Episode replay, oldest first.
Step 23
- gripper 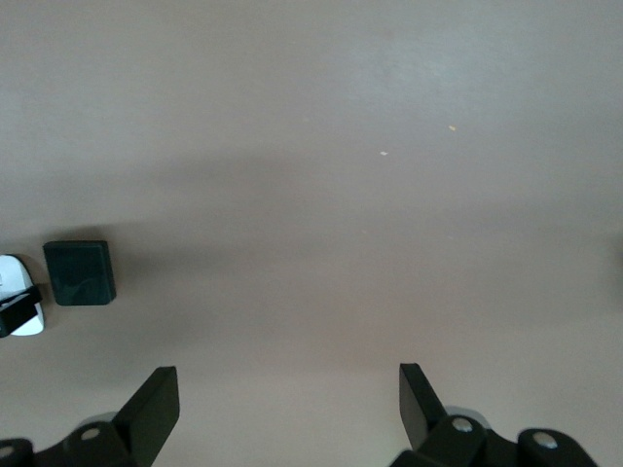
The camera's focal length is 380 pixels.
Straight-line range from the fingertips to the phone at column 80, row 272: 40.9 cm.
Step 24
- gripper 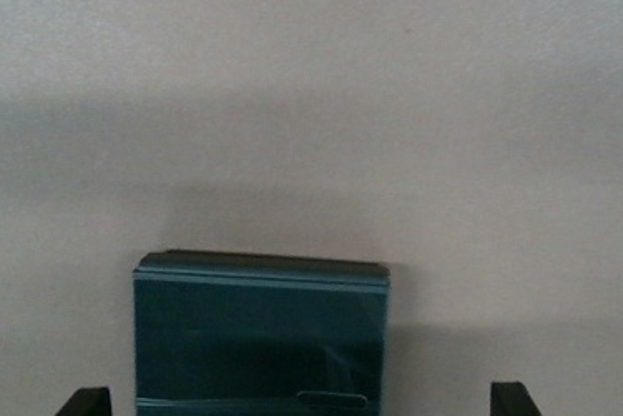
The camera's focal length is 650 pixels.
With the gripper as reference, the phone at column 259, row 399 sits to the left.
